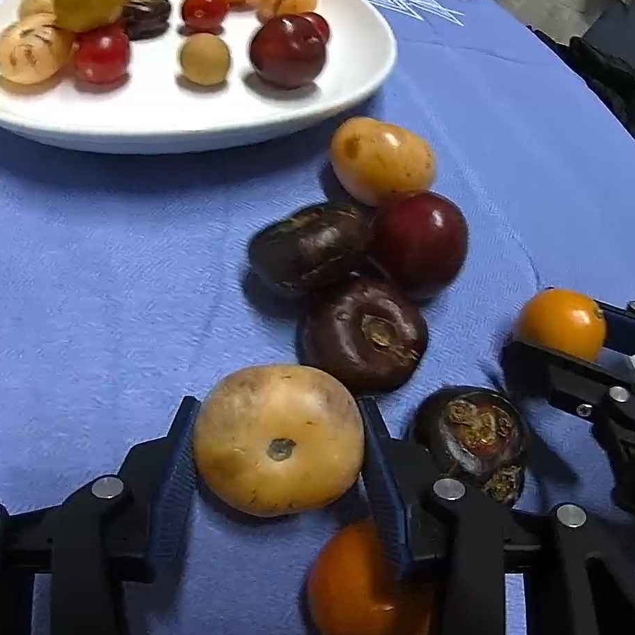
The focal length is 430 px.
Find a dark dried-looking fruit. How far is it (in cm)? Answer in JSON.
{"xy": [471, 442], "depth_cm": 11.7}
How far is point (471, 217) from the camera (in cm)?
19.5
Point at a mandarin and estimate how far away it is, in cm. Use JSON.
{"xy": [361, 597], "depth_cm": 7.9}
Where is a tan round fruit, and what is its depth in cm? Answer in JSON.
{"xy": [278, 440], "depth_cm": 9.6}
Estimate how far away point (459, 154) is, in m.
0.219
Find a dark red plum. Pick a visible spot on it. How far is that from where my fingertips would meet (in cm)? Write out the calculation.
Where the fingertips would meet: pixel (279, 411), depth ≈ 13.1 cm
Dark red plum: pixel (419, 241), depth ≈ 13.9 cm
Forward = object depth − fingertip depth = 13.9 − 13.1 = 0.8 cm
Right of the fingertips ≈ 4.8 cm
Down from the fingertips ≈ -5.5 cm
Straight-line distance = √(forward² + right² + down²) = √(0.8² + 4.8² + (-5.5)²) = 7.3 cm
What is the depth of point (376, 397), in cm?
14.2
